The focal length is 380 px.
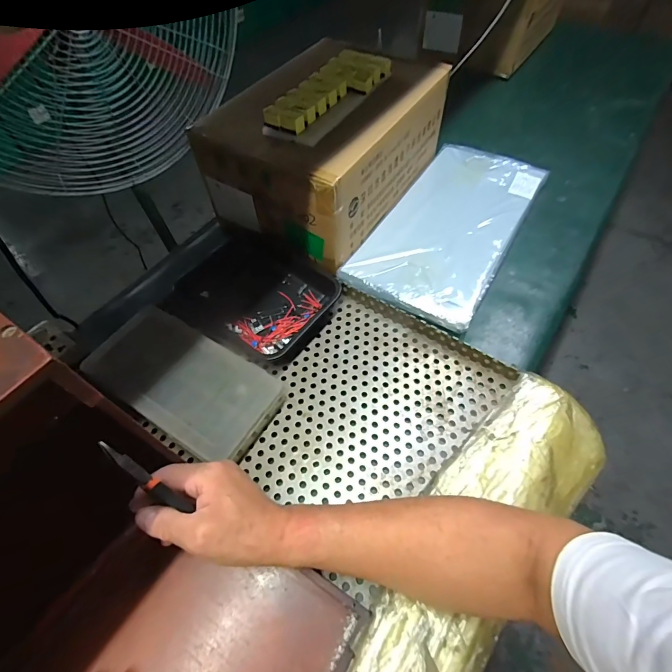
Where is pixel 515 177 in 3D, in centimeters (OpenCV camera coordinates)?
(35.1, -30.9, 74.2)

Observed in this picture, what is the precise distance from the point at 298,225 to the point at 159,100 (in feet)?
2.62

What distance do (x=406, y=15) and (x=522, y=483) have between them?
4.383 feet

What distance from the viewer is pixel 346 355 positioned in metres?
0.54

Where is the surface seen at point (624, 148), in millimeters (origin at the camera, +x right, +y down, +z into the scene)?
(676, -440, 888)

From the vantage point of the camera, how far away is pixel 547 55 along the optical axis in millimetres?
1120

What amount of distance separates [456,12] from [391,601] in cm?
142.5

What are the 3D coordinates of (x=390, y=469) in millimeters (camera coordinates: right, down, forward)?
(65, 159, 452)

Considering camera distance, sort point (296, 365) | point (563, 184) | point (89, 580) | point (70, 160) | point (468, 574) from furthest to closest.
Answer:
point (70, 160) → point (563, 184) → point (296, 365) → point (89, 580) → point (468, 574)

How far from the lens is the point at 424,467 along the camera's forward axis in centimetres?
45.3

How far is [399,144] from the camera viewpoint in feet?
2.08

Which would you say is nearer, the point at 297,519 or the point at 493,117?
the point at 297,519

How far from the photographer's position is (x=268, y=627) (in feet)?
1.20

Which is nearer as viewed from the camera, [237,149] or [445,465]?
[445,465]

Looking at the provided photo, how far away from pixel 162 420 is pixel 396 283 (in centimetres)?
37.8

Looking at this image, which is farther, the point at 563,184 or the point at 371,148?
the point at 563,184

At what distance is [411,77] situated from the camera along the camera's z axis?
2.234ft

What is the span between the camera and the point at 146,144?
1.14 metres

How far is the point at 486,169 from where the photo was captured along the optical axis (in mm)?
767

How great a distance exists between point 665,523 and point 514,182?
1.21 metres

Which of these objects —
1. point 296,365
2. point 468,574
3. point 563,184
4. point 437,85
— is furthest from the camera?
point 563,184

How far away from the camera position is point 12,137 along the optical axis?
885mm

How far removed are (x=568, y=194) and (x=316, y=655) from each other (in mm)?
850
